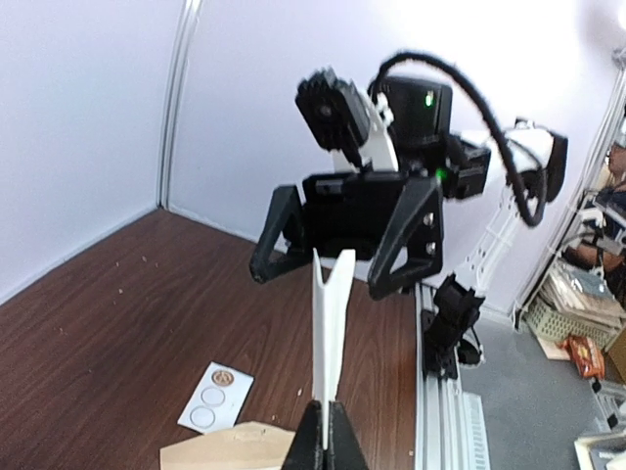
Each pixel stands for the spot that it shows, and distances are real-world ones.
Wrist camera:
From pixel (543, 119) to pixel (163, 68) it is 892mm.
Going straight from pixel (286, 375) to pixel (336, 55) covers 630mm.
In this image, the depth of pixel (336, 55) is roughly 629mm.
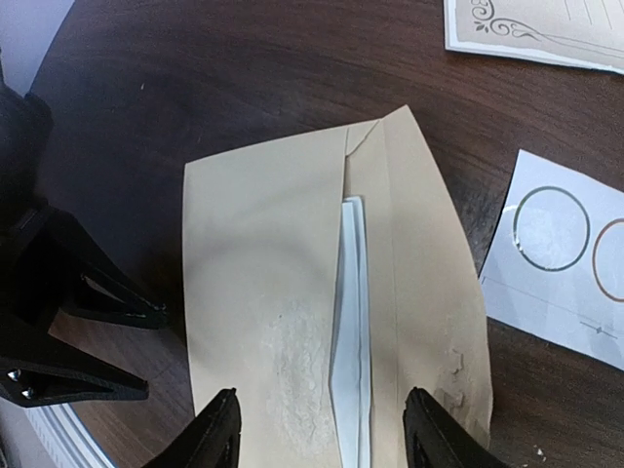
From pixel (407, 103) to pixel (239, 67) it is 99mm.
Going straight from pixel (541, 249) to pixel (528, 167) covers 32mm.
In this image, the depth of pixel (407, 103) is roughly 133mm.
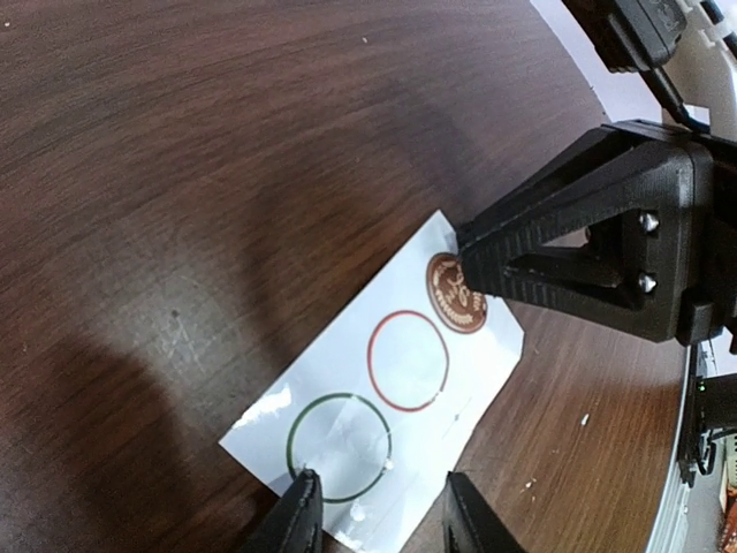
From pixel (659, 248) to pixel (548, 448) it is 107mm.
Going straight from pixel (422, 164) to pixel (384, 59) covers 57mm.
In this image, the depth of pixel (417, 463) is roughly 116mm.
